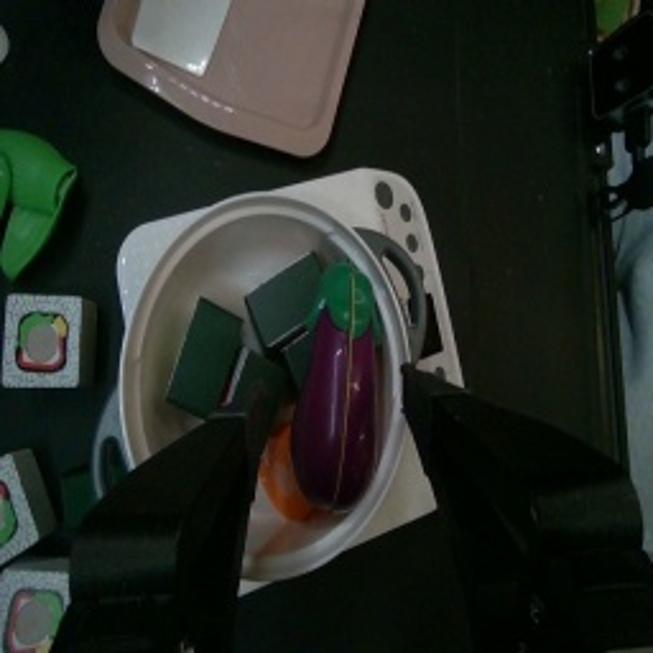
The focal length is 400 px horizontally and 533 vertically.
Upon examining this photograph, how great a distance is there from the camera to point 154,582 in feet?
0.23

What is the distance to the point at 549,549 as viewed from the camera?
0.07 metres

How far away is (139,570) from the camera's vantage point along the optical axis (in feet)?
0.23

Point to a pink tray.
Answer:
[243, 65]

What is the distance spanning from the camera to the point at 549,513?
2.81 inches

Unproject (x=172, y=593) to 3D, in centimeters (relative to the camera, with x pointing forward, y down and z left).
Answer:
(6.8, 3.4, 2.7)

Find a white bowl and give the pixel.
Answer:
[179, 269]

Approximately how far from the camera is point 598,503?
72 millimetres

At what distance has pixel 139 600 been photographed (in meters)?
0.07

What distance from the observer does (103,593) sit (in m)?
0.07

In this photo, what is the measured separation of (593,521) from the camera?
71 mm

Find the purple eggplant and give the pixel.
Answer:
(340,409)
